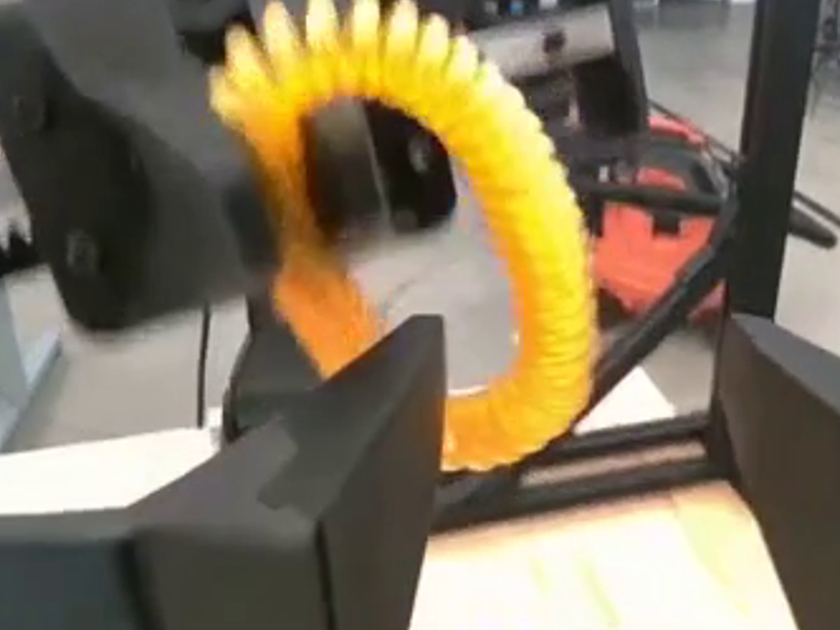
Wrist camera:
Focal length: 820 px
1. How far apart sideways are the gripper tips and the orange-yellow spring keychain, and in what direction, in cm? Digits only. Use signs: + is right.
-2.4
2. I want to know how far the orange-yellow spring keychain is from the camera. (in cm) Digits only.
9.2
